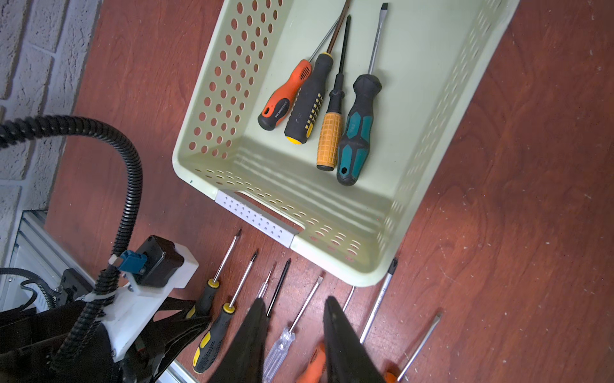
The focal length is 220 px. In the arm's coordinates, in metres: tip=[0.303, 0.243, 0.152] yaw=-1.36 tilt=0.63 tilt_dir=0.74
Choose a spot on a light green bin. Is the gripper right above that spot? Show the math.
Light green bin: at (332, 239)
Going straight down, the gripper lands at: (329, 273)
Error right in the image ≈ -0.005 m
Error up in the image ≈ 0.018 m
Image right, in the arm's axes = (cos(yaw), sin(yaw)) = (cos(-1.36), sin(-1.36)) = (0.209, -0.978)
Image up, in the arm's axes = (-sin(yaw), cos(yaw)) = (0.978, 0.209)
Move = error right · image right + error up · image up = -0.005 · (0.209, -0.978) + 0.018 · (0.978, 0.209) = (0.017, 0.009) m
Goal = tip + move = (0.303, 0.243) + (0.017, 0.009) = (0.320, 0.252) m
Distance to move = √(0.017² + 0.009²) = 0.019 m
Lined up (within 0.02 m)? 0.019 < 0.02, so yes
